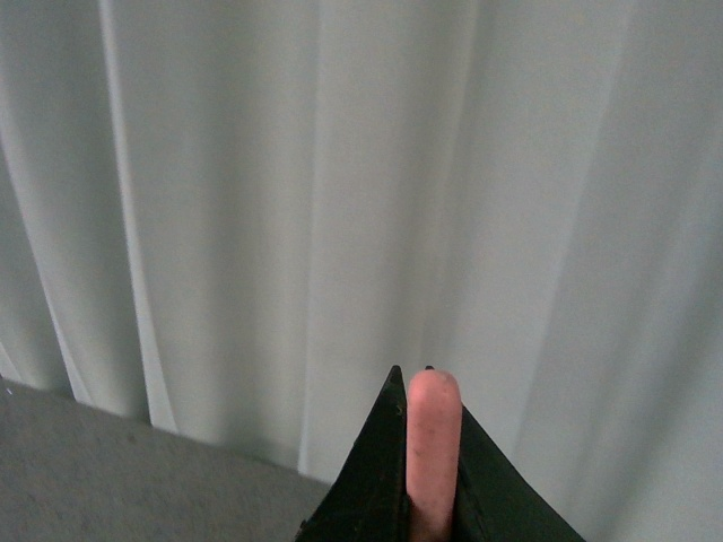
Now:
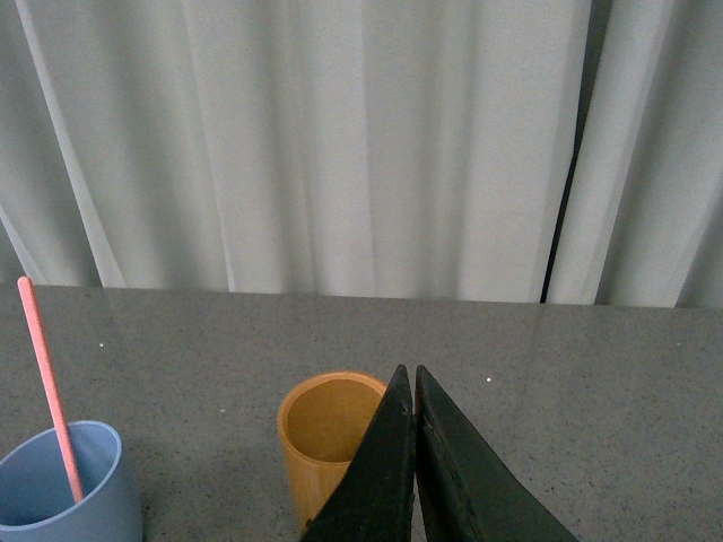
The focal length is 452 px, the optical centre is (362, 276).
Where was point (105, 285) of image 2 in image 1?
[154, 424]
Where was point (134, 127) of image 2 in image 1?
[221, 264]
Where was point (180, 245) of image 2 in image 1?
[250, 395]
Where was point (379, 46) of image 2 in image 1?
[595, 239]
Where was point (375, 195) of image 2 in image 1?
[532, 420]
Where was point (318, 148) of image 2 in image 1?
[460, 341]
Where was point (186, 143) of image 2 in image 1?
[282, 289]
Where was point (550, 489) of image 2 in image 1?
out of view
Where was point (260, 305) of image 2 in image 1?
hidden
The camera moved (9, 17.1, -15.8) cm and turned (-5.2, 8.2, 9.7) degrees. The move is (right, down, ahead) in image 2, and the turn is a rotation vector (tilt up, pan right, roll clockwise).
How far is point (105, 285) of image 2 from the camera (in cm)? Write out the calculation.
Same point in image 1: (154, 424)
Lens distortion: small
Corrected for the turn = (154, 424) rotated by (5.2, -8.2, -9.7) degrees = (104, 429)
Shift in y = 429 - 285 = 144 px
Pixels from centre = 429 - 276 = 153 px
Depth = (focal length * move down - pixels from centre * move ahead) / shift = (452 * 17.1 - 153 * (-15.8)) / 144 = (7729.2 - (-2417.4)) / 144 = 10146.6 / 144 = 70.5 cm
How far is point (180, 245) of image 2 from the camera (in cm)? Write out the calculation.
Same point in image 1: (250, 395)
Lens distortion: small
Corrected for the turn = (250, 395) rotated by (5.2, -8.2, -9.7) degrees = (201, 379)
Shift in y = 379 - 245 = 134 px
Pixels from centre = 379 - 276 = 103 px
Depth = (focal length * move down - pixels from centre * move ahead) / shift = (452 * 17.1 - 103 * (-15.8)) / 134 = (7729.2 - (-1627.4)) / 134 = 9356.6 / 134 = 69.8 cm
